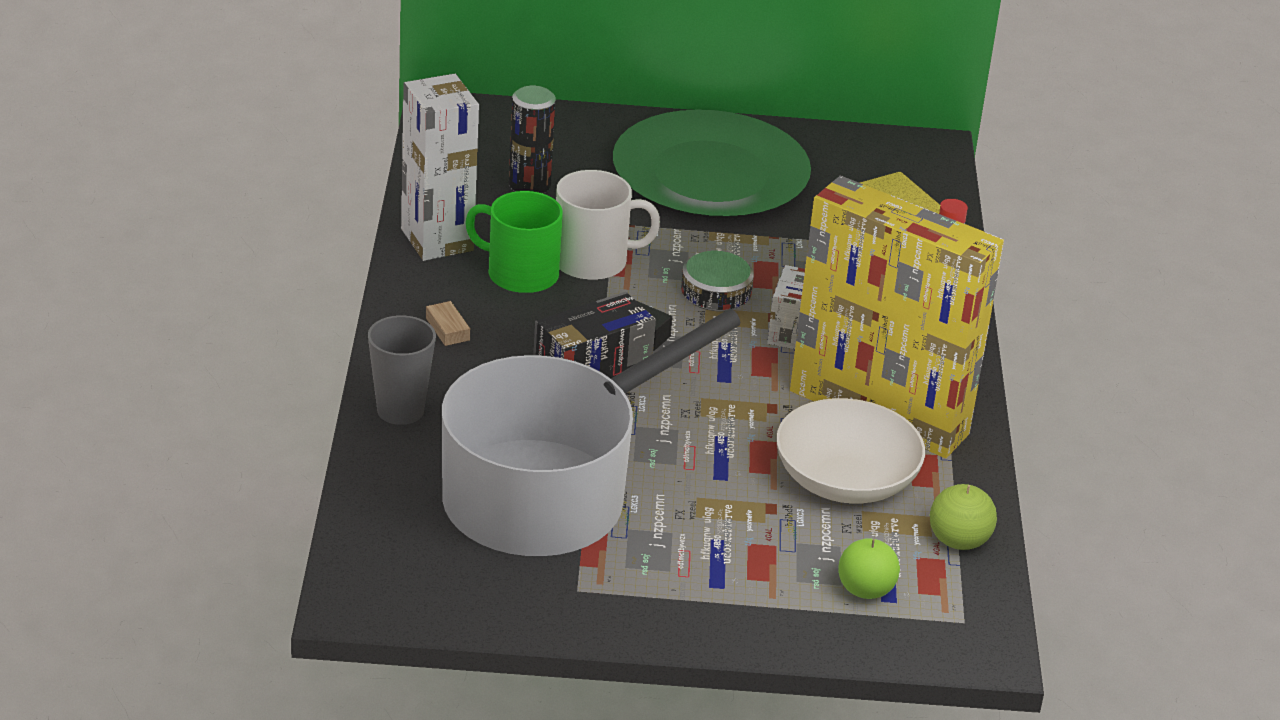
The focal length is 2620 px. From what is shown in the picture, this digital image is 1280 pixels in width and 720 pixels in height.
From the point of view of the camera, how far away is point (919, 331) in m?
2.847

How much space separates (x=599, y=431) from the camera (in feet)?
9.322

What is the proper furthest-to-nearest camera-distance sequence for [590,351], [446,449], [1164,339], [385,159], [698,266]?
[385,159]
[1164,339]
[698,266]
[590,351]
[446,449]

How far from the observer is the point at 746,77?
3.454 meters

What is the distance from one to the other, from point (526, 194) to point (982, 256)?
2.046 feet

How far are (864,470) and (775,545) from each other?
166mm

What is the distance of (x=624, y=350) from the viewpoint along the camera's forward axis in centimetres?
296.2

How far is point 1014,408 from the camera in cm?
423.5

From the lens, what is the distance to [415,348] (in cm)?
290.1

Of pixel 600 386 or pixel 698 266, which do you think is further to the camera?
pixel 698 266

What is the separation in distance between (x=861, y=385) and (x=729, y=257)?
29.8 cm

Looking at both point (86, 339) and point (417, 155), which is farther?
point (86, 339)

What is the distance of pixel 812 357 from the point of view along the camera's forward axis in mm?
2951

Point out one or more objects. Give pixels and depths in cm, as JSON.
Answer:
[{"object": "plate", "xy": [711, 162], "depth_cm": 337.4}, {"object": "bowl", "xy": [850, 450], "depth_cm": 290.6}]

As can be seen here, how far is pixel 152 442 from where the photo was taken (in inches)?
158.13

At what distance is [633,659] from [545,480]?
0.672ft

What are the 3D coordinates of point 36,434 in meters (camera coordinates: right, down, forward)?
(-0.923, 0.114, 4.013)

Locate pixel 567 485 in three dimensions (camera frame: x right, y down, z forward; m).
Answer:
(-0.074, 0.128, 2.682)
